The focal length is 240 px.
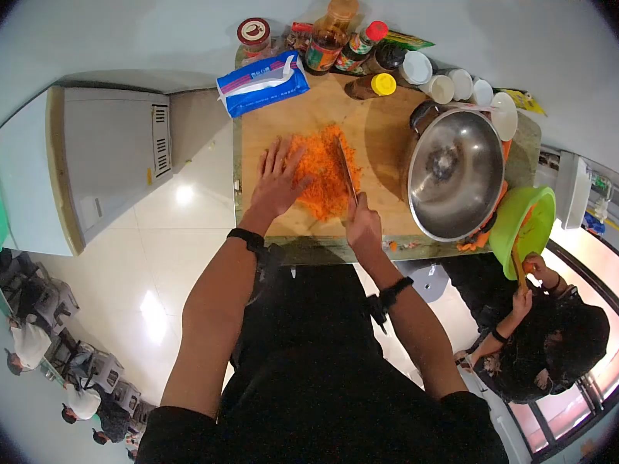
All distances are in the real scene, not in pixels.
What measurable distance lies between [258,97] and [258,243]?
0.281 metres

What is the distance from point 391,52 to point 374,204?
40.2 cm

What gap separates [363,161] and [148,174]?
96.8 cm

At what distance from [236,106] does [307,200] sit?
270 millimetres

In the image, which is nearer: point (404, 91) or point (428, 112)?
point (428, 112)

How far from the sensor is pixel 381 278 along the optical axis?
0.461 m

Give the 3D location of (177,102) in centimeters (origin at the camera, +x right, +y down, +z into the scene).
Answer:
(-71.4, -70.2, 100.6)

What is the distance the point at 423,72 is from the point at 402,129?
164 mm

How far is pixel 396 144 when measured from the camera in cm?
53.7

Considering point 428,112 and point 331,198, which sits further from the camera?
point 331,198

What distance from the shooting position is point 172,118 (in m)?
1.057

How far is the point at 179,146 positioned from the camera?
1143 mm

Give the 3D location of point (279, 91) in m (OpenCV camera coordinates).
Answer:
(-0.056, -0.271, 0.397)

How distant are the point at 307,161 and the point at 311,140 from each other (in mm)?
51

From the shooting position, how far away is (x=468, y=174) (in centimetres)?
57.3

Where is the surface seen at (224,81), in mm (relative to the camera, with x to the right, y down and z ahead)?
(-167, -297, 378)

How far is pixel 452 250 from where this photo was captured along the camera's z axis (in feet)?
2.534

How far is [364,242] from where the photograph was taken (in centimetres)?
49.7

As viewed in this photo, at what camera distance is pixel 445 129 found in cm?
53.1

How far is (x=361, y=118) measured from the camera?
511 millimetres
